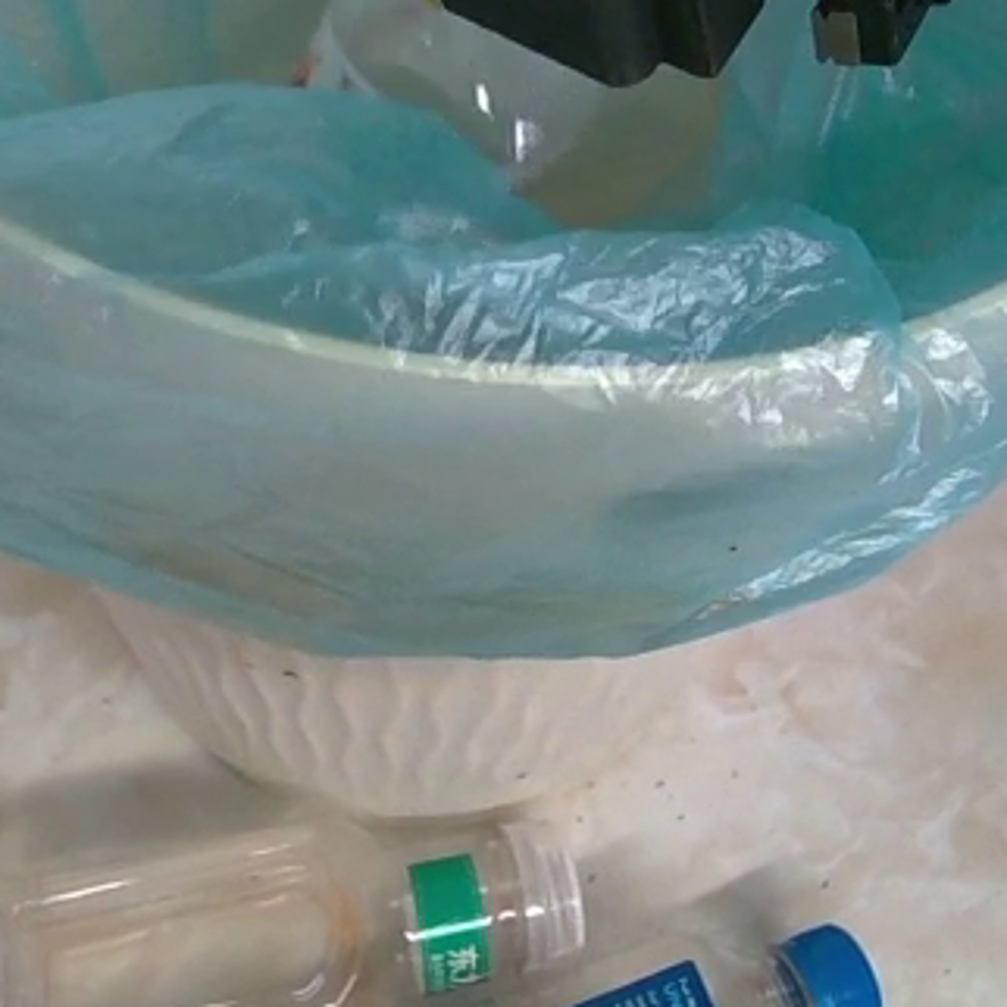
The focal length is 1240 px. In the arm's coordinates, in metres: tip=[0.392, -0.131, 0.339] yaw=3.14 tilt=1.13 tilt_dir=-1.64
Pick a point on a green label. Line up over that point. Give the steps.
Green label: pixel (448, 924)
Where the gripper would land: below the picture
Error right in the picture ≈ 0.020 m
Error up in the picture ≈ 0.051 m
Picture right, in the arm's axes = (cos(yaw), sin(yaw)) = (cos(3.14), sin(3.14)) = (-1.000, 0.002)
Picture up, in the arm's axes = (-sin(yaw), cos(yaw)) = (-0.002, -1.000)
Move = error right · picture right + error up · picture up = 0.020 · (-1.000, 0.002) + 0.051 · (-0.002, -1.000) = (-0.020, -0.051) m
Goal = tip + move = (0.392, -0.131) + (-0.020, -0.051) = (0.372, -0.182) m
Length of the move = √((-0.020)² + (-0.051)²) = 0.055 m
Already lined up (within 0.02 m)? 0.055 ≥ 0.02, so no
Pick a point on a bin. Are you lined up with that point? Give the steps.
Bin: pixel (314, 426)
Where the gripper would land: below the picture
Error right in the picture ≈ -0.020 m
Error up in the picture ≈ 0.053 m
Picture right, in the arm's axes = (cos(yaw), sin(yaw)) = (cos(3.14), sin(3.14)) = (-1.000, 0.002)
Picture up, in the arm's axes = (-sin(yaw), cos(yaw)) = (-0.002, -1.000)
Move = error right · picture right + error up · picture up = -0.020 · (-1.000, 0.002) + 0.053 · (-0.002, -1.000) = (0.020, -0.053) m
Goal = tip + move = (0.392, -0.131) + (0.020, -0.053) = (0.412, -0.184) m
Length of the move = √(0.020² + (-0.053)²) = 0.057 m
Lined up (within 0.02 m)? 0.057 ≥ 0.02, so no
